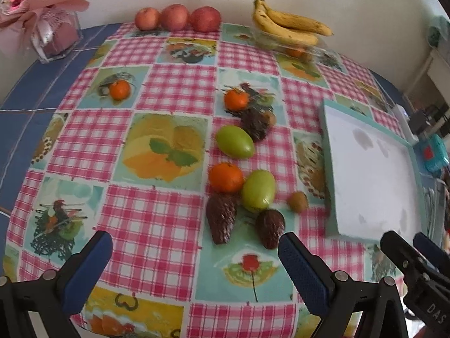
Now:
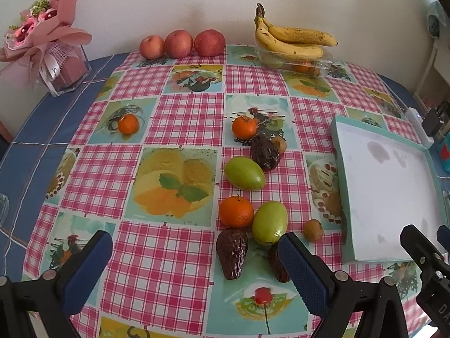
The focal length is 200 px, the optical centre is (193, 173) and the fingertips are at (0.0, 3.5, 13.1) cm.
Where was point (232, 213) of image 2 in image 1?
[223, 178]
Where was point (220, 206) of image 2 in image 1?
[209, 172]
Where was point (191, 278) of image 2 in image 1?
[179, 242]
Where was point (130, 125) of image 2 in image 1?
[122, 91]
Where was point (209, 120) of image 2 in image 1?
[201, 91]
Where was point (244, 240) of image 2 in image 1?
[234, 205]
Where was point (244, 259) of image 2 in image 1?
[233, 224]
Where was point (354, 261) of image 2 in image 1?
[337, 237]
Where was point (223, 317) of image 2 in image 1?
[212, 283]
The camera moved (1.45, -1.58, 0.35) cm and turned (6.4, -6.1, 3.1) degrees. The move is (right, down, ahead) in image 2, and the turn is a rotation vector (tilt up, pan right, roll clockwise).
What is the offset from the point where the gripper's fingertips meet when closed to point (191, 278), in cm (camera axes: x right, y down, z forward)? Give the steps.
Same point in image 1: (179, 242)
Lens distortion: large, but it has little effect on this depth
With the camera's turn undone = (179, 242) rotated by (-6.4, 6.1, -3.1) degrees = (205, 268)
Parallax in x = 205 - 191 = 14 px
Pixels from centre = 205 - 193 = 12 px
Depth = (focal length * move right - pixels from centre * move ahead) / parallax = (200 * 1.45 - 12 * 0.35) / 14 = (290 - 4.2) / 14 = 285.8 / 14 = 20.4 cm
Right of the camera ≈ -0.3 cm
Down from the camera ≈ 11.9 cm
Offset = (right, down, depth) - fingertips = (-0.3, 11.9, 20.4) - (0.0, 3.5, 13.1) = (-0.3, 8.4, 7.3) cm
Would the fingertips close on that exact spot? no
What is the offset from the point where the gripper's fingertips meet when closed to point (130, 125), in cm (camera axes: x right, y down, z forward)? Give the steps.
Same point in image 1: (122, 91)
Lens distortion: too large to triangulate
Depth by eye ≈ 31.5 cm
Right of the camera ≈ -10.5 cm
Down from the camera ≈ -7.9 cm
Offset = (right, down, depth) - fingertips = (-10.5, -7.9, 31.5) - (0.0, 3.5, 13.1) = (-10.5, -11.4, 18.4) cm
Would the fingertips close on that exact spot? no
